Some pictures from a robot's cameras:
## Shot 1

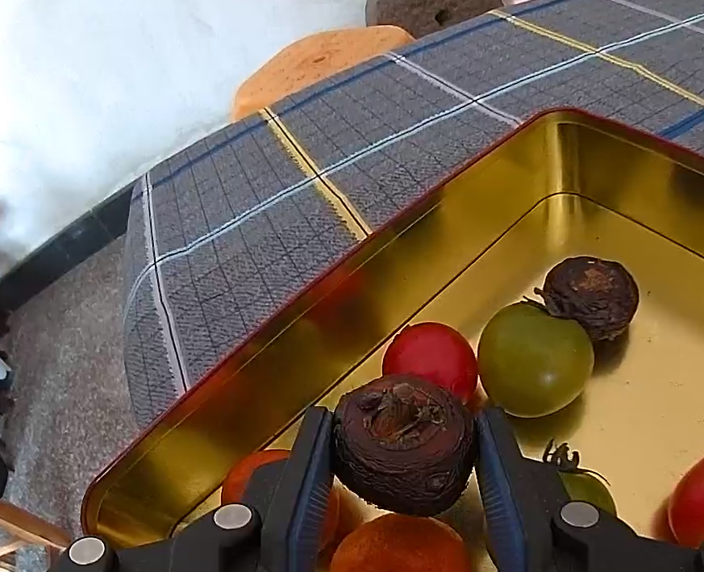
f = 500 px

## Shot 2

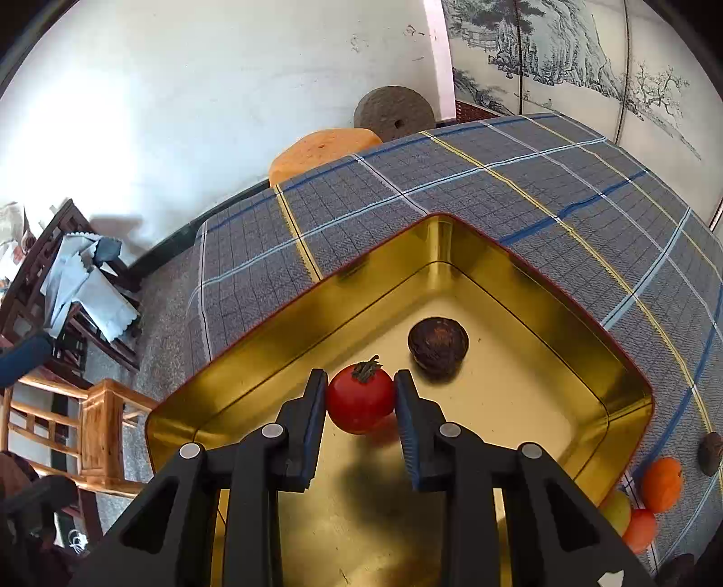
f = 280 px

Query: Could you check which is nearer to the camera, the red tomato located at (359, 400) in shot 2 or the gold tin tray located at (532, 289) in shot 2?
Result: The nearer one is the red tomato.
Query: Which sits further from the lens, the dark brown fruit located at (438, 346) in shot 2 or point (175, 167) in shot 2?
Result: Point (175, 167) in shot 2 is the more distant one.
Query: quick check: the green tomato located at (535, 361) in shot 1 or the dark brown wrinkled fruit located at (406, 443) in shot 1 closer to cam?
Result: The dark brown wrinkled fruit is closest.
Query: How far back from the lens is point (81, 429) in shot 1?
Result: Somewhere near 1100 millimetres.
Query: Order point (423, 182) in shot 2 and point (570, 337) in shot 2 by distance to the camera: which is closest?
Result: That would be point (570, 337) in shot 2.
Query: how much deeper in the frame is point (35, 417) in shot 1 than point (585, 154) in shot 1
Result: Point (35, 417) in shot 1 is farther by 1003 millimetres.
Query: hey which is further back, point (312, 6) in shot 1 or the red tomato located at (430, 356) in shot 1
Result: Point (312, 6) in shot 1 is more distant.
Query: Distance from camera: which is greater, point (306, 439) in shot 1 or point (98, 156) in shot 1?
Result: Point (98, 156) in shot 1 lies farther out.
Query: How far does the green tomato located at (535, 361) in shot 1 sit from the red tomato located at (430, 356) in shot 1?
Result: The distance is about 32 millimetres.
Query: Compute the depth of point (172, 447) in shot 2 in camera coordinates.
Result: I'd estimate 129 millimetres.
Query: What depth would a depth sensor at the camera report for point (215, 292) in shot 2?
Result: I'd estimate 236 millimetres.
